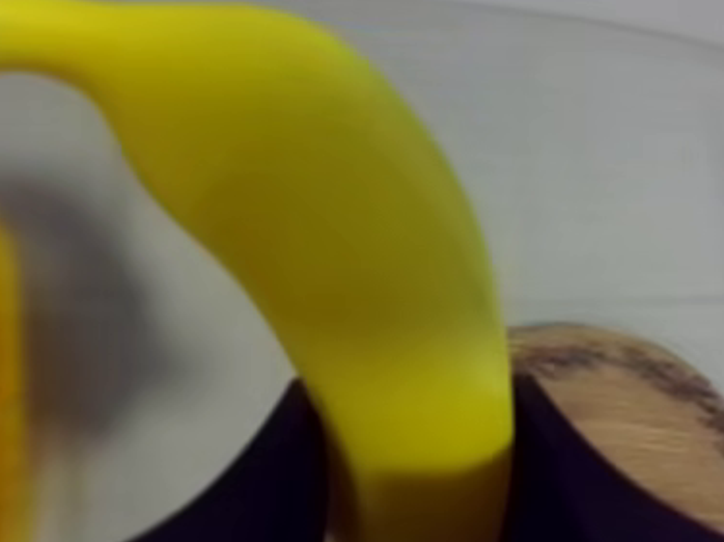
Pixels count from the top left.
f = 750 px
Q1. Find the distance between point (24, 95) and the camera.
A1. 45.2 centimetres

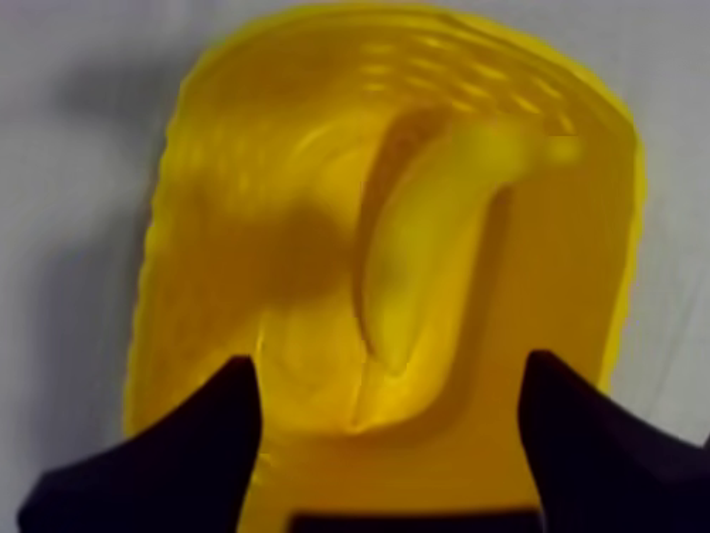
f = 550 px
Q2. Find the distance between point (654, 101) and the camera.
A2. 30.6 centimetres

